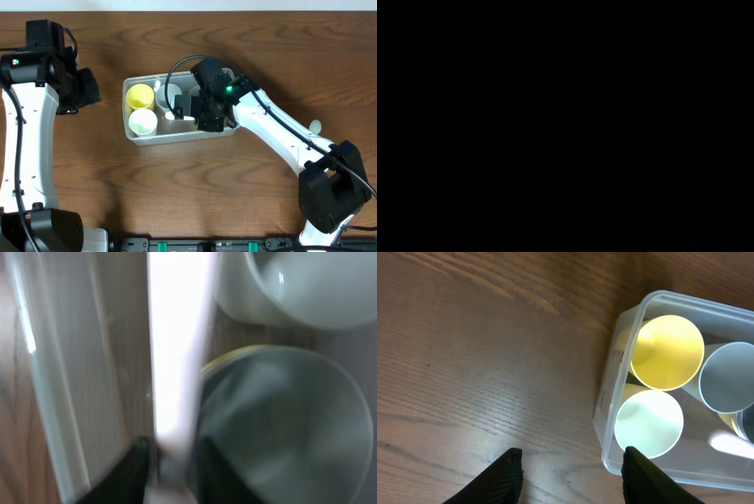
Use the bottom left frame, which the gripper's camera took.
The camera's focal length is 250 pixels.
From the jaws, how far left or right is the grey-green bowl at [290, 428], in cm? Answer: Right: 8.5 cm.
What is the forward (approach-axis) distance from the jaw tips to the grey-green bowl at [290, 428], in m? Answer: ~0.074 m.
